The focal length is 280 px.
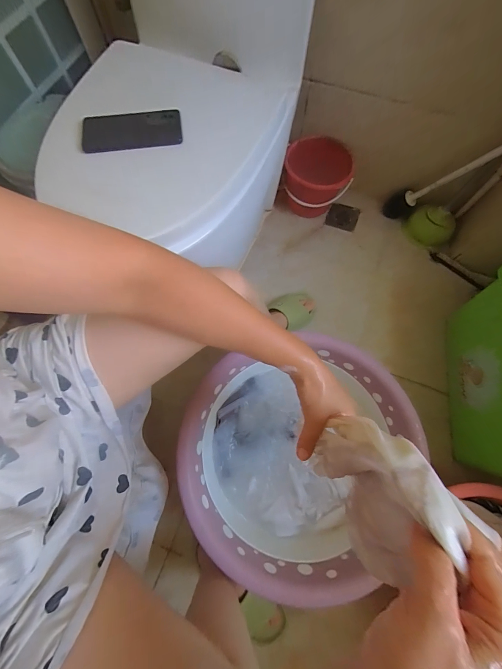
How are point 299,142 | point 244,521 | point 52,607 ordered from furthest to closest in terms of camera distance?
1. point 299,142
2. point 244,521
3. point 52,607

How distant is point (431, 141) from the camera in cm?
83.9

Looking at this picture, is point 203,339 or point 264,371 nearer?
point 203,339

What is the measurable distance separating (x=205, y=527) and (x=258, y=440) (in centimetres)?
21.5

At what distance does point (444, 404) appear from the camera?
2.539 feet

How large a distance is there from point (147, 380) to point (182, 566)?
1.720ft

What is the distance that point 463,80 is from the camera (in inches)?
28.56

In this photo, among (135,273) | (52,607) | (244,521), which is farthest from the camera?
(244,521)

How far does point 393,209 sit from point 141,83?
2.681 ft

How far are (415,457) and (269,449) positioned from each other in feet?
1.668

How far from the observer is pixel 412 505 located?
0.607ft

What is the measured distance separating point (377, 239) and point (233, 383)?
2.294ft

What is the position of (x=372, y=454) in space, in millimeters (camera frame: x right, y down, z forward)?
(103, 102, 235)

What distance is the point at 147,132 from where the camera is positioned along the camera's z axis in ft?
1.622

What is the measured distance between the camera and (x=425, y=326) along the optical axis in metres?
0.834

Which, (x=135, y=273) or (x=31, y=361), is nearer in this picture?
(x=135, y=273)

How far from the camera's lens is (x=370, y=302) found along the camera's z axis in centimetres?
88.5

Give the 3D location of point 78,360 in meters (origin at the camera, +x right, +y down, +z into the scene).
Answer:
(-0.216, 0.033, 0.345)

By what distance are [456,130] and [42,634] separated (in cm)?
131.5

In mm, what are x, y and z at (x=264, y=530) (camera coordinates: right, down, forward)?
(30, 442, 620)

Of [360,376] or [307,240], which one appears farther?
[307,240]

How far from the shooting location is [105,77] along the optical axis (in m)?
0.531

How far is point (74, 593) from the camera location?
0.298 meters
